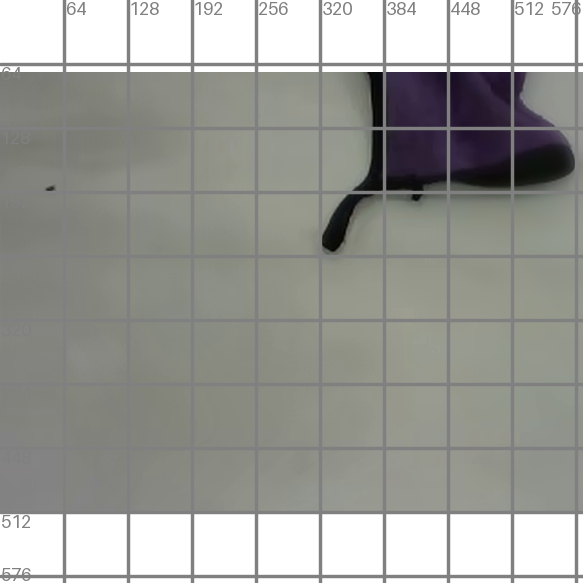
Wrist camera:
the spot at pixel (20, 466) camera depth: 50.2 centimeters
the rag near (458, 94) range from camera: 57.5 centimeters
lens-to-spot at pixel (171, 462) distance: 49.9 centimeters
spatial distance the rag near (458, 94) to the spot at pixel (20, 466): 28.4 centimeters
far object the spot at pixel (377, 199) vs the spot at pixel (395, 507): the spot at pixel (377, 199)
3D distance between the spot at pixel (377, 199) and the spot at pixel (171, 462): 17.1 centimeters
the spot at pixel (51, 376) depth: 52.4 centimeters
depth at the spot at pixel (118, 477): 49.7 centimeters
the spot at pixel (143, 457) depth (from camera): 50.1 centimeters
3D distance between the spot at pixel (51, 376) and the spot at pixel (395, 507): 17.1 centimeters
